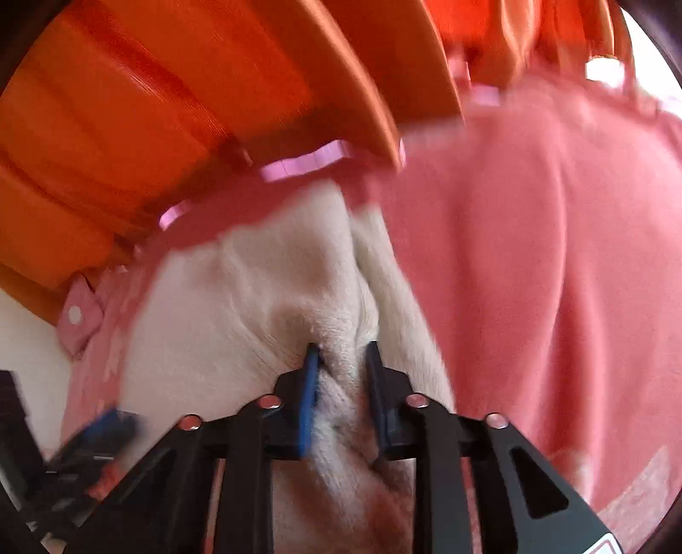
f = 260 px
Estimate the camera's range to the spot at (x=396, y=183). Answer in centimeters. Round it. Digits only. 29
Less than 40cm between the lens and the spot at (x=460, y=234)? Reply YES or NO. YES.
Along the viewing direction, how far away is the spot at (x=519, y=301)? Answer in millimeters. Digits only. 178
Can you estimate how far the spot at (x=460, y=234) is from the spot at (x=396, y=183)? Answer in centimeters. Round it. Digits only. 11
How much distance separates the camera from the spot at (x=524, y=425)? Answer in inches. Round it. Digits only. 5
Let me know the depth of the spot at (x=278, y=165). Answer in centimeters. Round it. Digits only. 38
